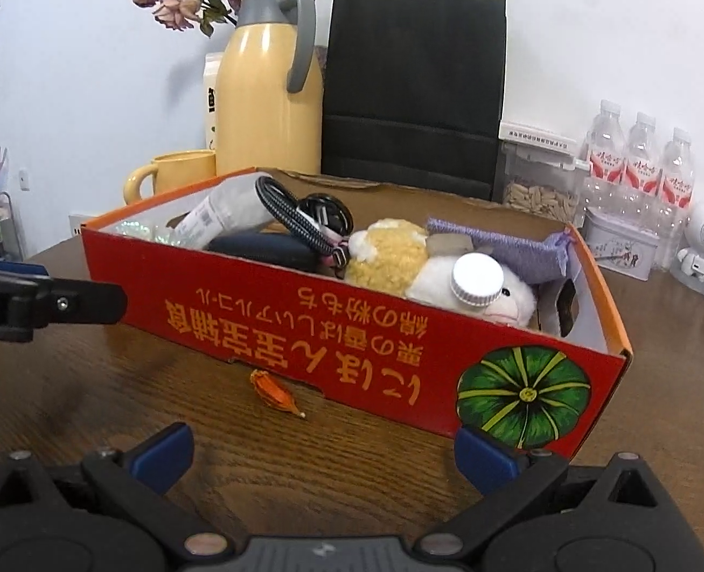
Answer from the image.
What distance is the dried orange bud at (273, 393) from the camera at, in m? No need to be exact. 0.19 meters
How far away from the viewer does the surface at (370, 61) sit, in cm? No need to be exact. 50 centimeters
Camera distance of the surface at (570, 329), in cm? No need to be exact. 22 centimeters
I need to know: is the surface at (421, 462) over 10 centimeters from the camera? Yes
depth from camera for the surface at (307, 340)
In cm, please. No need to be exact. 19 centimeters
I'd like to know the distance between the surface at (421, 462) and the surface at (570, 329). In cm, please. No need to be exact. 13 centimeters
